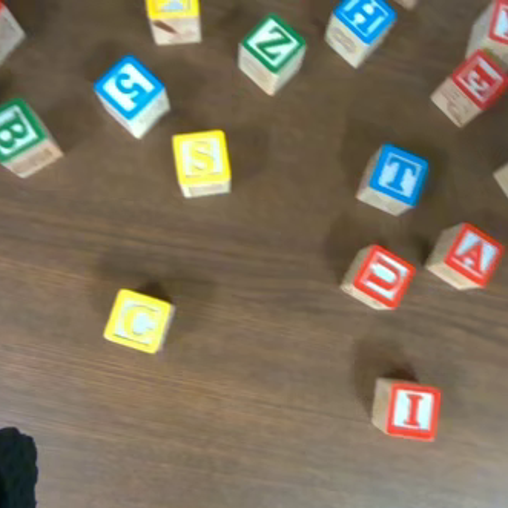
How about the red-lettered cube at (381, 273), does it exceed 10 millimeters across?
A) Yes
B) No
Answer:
A)
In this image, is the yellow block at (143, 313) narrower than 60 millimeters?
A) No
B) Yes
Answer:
B)
